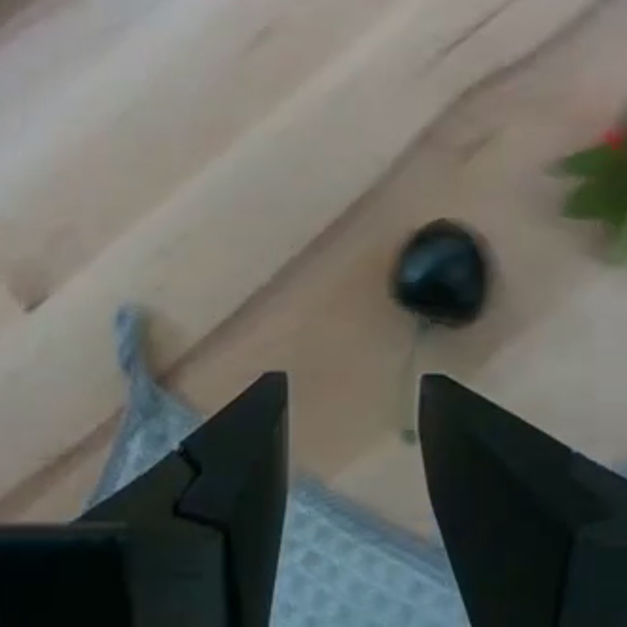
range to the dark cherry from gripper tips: 5 centimetres
